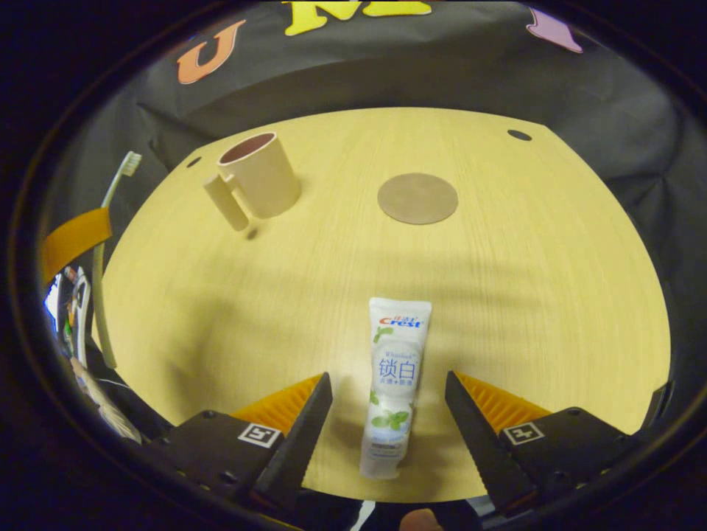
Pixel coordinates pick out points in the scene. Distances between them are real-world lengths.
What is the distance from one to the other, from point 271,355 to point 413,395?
0.132 metres

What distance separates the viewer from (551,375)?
0.437 ft

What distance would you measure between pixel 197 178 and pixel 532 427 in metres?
0.736

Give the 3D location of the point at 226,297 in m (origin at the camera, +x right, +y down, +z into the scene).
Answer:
(-0.147, 0.037, 0.249)

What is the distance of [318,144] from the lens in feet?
1.335

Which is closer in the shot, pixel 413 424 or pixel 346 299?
pixel 413 424

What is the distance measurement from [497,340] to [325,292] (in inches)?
6.30

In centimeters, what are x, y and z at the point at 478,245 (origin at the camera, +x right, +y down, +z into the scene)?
(12.3, -2.5, 21.9)

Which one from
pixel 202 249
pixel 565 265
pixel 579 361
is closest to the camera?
pixel 579 361

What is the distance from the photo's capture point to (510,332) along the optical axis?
0.166 meters

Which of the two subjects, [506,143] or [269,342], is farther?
[506,143]

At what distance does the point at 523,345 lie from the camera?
156 mm

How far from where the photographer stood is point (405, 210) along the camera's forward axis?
0.860 ft

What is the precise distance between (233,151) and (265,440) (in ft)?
1.088

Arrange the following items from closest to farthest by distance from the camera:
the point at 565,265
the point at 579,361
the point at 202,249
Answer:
1. the point at 579,361
2. the point at 565,265
3. the point at 202,249

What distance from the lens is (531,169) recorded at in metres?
0.278

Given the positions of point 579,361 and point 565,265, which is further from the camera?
point 565,265

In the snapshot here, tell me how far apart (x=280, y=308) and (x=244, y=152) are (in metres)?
0.236

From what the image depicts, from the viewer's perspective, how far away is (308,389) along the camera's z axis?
11.8 centimetres

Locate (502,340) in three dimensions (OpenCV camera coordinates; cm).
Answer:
(12.2, 6.8, 16.4)

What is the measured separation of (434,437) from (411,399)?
49 millimetres

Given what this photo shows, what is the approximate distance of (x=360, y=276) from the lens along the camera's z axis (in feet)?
0.740

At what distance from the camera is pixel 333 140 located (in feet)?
1.336
